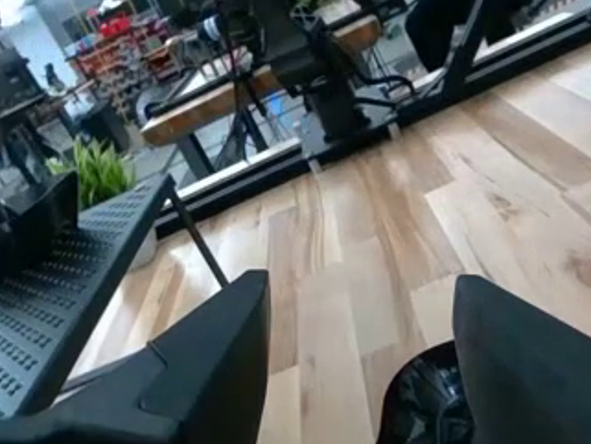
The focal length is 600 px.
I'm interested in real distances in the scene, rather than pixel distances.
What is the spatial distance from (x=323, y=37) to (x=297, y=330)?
390 mm

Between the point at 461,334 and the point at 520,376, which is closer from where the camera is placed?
the point at 520,376

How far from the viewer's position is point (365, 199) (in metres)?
0.584

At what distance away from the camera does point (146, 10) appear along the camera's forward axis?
12.856 feet

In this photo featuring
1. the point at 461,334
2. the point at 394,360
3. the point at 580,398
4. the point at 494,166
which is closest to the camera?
the point at 580,398

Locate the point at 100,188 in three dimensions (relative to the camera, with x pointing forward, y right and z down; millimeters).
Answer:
(752, -242, -42)

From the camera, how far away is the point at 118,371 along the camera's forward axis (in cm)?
6.9

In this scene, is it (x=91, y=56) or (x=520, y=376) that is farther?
(x=91, y=56)

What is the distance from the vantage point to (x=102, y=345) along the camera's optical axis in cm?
57.3

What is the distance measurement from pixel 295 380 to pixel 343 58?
0.460 metres

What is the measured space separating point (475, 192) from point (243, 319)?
17.38 inches

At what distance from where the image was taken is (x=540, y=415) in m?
0.075

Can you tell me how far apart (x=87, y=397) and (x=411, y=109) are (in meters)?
0.703

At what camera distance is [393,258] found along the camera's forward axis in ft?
1.520

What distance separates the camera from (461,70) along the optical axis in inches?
28.64

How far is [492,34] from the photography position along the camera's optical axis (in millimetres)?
776

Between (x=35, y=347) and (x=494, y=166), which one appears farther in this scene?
(x=494, y=166)

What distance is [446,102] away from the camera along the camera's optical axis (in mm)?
717

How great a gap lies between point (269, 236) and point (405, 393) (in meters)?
0.320

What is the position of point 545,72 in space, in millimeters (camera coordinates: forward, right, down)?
(656, 284, -169)

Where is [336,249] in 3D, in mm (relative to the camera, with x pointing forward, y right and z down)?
(523, 36, 24)

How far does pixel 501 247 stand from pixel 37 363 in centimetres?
29.6

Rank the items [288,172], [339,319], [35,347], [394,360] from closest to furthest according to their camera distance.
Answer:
1. [35,347]
2. [394,360]
3. [339,319]
4. [288,172]
